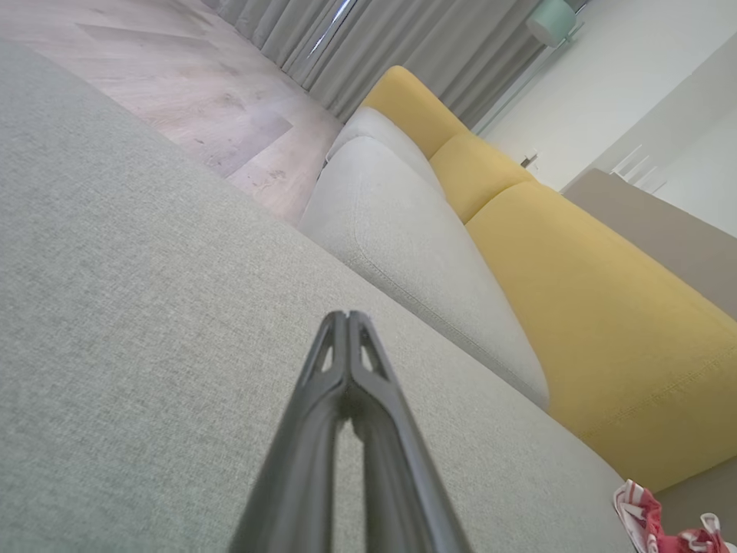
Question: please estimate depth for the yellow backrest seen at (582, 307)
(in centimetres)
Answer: 91.8 cm

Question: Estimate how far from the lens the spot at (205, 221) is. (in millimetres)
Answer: 277 mm

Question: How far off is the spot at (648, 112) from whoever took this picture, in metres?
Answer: 1.668 m

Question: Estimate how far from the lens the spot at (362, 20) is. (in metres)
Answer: 3.062 m

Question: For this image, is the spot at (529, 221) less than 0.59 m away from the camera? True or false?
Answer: false

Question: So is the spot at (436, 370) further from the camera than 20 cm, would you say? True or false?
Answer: true

